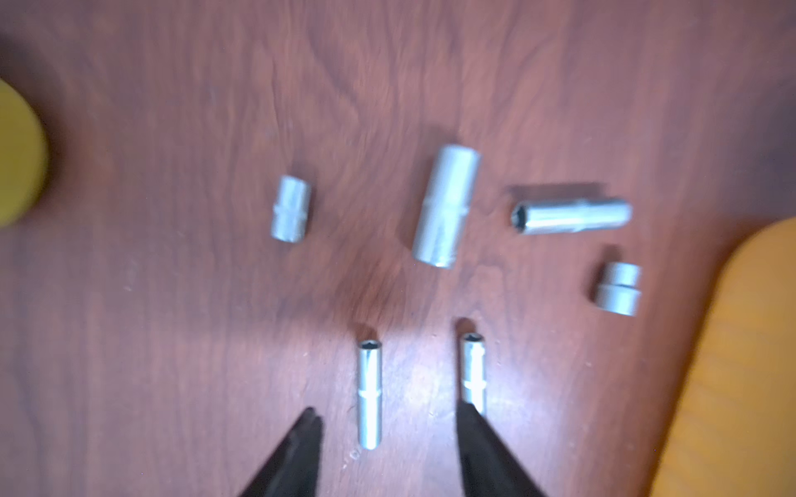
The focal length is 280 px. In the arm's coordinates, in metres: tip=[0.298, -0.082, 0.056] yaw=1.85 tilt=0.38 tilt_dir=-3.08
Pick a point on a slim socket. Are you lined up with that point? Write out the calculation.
Slim socket: at (370, 393)
Where the gripper would land: (385, 358)
Offset right in the image ≈ -0.008 m
Offset up in the image ≈ -0.016 m
Image right, in the arm's axes = (cos(yaw), sin(yaw)) = (cos(1.85), sin(1.85)) = (-0.276, 0.961)
Image up, in the arm's axes = (-sin(yaw), cos(yaw)) = (-0.961, -0.276)
Move = offset right * image right + offset up * image up = -0.008 * (-0.276, 0.961) + (-0.016) * (-0.961, -0.276) = (0.018, -0.003) m
New position = tip + move = (0.298, -0.082) + (0.018, -0.003) = (0.316, -0.085) m
Length of the move = sqrt(0.018^2 + (-0.003)^2) = 0.018 m
Lined up (within 0.02 m)? 0.018 < 0.02, so yes
